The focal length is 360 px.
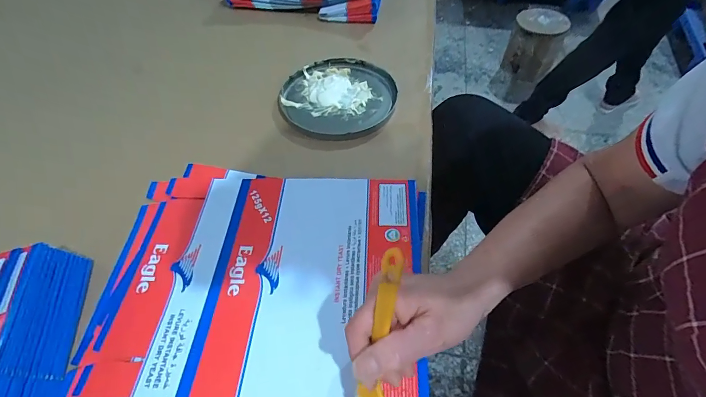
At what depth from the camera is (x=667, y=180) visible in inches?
10.84

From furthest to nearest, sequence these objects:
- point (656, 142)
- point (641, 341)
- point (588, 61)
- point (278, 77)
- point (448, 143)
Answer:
point (588, 61) > point (278, 77) > point (448, 143) > point (641, 341) > point (656, 142)

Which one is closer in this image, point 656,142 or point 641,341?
point 656,142

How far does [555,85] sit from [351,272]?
1331mm

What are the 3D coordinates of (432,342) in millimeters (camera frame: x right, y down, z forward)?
(52, 93, 234)

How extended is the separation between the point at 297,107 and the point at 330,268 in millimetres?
263

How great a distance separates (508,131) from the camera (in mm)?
509

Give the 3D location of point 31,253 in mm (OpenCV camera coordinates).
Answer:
(-296, 51, 333)

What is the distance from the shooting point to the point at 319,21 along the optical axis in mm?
648

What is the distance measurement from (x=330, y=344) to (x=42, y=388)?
236 millimetres

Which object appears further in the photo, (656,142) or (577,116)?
(577,116)

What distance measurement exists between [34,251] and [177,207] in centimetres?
12.9

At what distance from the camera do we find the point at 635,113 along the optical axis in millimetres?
1574

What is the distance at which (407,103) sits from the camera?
20.68 inches

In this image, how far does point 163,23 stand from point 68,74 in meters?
0.31

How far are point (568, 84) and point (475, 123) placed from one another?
42.11 inches

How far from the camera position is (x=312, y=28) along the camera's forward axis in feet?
2.10

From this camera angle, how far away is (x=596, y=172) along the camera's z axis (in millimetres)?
342

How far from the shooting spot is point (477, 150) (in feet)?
1.71

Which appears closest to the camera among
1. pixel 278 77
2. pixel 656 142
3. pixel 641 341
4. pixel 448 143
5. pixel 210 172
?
pixel 656 142

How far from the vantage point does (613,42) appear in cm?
125.7

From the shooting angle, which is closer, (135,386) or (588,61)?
(135,386)

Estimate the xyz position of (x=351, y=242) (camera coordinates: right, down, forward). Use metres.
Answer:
(-0.001, 0.045, 0.371)
